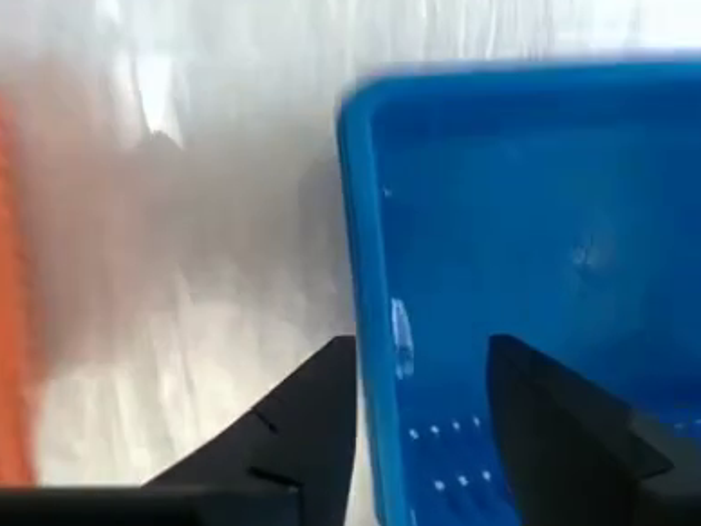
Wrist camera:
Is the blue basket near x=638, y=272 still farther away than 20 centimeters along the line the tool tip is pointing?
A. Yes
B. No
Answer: B
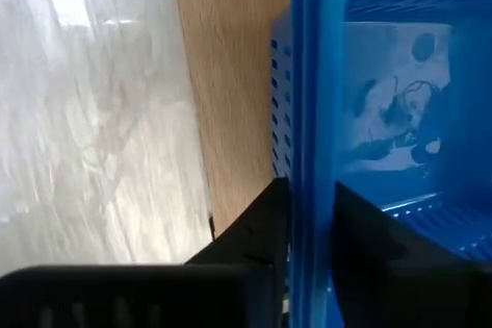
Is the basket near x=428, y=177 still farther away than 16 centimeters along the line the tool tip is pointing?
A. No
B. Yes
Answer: A
